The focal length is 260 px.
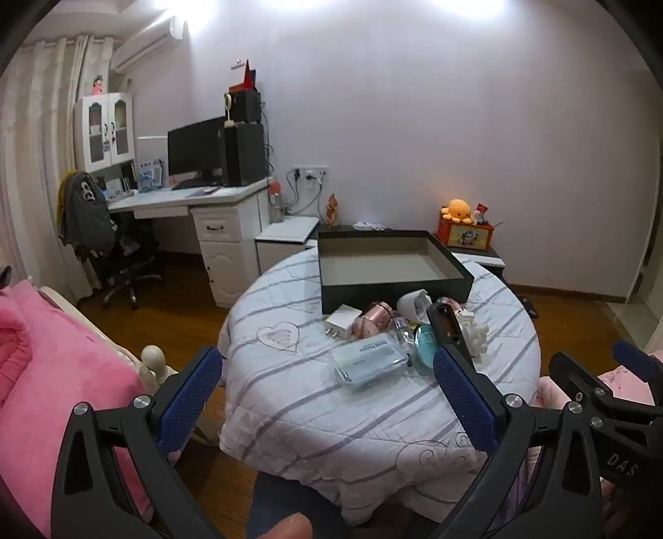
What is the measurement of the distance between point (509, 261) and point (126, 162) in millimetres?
3397

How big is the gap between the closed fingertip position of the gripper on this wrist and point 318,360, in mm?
219

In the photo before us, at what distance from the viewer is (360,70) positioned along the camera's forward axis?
3.864 ft

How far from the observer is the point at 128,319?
139.0cm

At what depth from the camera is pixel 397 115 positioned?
1.284 metres

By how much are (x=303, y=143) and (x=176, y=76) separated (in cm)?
129.6

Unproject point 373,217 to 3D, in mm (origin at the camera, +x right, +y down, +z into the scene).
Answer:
(318, -369, 1645)

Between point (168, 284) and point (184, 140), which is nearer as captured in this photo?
point (184, 140)

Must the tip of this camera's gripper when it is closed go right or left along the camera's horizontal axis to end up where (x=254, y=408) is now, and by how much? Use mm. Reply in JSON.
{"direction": "left", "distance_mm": 91}

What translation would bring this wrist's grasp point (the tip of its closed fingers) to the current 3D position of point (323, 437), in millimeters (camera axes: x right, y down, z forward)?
(-2, 146, 110)

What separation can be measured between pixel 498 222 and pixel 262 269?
1.633m

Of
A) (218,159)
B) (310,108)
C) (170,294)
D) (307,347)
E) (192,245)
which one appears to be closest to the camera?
(307,347)

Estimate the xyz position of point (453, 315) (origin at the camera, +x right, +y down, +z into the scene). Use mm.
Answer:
(181, 60, 325)

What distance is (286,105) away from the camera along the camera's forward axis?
1.368 m

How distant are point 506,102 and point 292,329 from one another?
181.1cm

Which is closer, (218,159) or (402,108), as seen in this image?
(402,108)

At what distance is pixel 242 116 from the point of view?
119.9 cm

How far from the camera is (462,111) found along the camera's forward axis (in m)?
1.169

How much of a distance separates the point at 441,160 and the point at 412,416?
1.544 meters

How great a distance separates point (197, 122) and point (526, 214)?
2381 millimetres

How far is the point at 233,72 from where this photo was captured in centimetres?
109.4

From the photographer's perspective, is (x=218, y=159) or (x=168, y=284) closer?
(x=218, y=159)

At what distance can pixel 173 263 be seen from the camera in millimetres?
2094

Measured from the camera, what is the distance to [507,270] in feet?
5.214

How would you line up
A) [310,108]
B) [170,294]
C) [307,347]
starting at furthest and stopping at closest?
1. [170,294]
2. [310,108]
3. [307,347]

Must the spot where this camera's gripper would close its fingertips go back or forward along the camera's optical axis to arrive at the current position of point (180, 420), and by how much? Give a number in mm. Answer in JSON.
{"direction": "back", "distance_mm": 63}

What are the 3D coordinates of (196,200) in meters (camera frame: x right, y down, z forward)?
(-0.694, -0.392, 1.214)
